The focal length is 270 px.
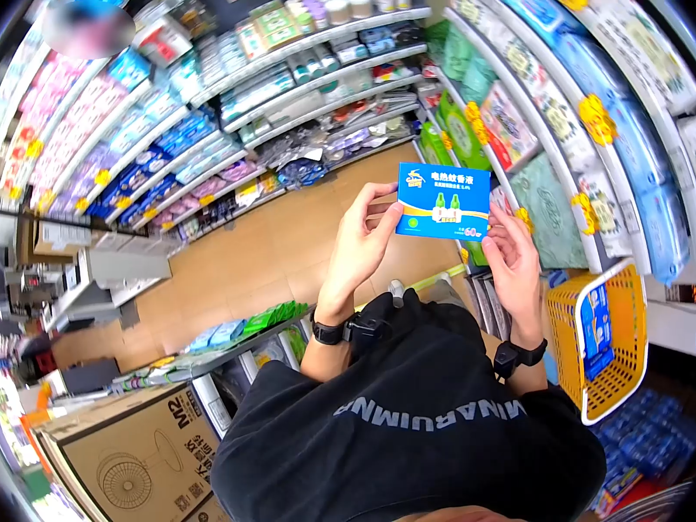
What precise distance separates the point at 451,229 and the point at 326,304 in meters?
0.191

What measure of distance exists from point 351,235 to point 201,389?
391mm

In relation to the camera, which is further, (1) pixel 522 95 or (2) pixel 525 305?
(1) pixel 522 95

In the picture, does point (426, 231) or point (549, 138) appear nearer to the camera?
point (426, 231)

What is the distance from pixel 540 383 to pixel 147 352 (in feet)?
8.760

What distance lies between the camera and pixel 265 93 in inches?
32.26

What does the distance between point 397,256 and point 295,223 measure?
0.653 meters

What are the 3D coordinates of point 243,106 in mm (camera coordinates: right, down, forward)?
(-390, -577, 834)

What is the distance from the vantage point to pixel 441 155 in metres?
1.228

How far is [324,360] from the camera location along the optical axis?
0.390 m

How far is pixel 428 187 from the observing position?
33.5 cm

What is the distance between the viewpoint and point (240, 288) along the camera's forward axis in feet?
5.648

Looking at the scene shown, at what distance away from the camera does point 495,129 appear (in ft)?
2.340

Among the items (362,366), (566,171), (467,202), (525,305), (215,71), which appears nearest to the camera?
(525,305)

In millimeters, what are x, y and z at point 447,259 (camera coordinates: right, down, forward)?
(604, -8, 1559)

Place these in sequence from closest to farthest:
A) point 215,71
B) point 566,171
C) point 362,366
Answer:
point 362,366 < point 566,171 < point 215,71

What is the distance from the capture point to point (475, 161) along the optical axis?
0.963 m

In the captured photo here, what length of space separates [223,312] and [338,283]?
5.736 feet

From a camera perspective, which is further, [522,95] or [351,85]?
[351,85]

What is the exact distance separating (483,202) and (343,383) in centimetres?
31.3

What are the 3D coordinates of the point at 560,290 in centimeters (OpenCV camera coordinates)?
(60.2, 8.3, 58.4)

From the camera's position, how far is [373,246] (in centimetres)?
31.7

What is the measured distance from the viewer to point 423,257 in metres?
1.520
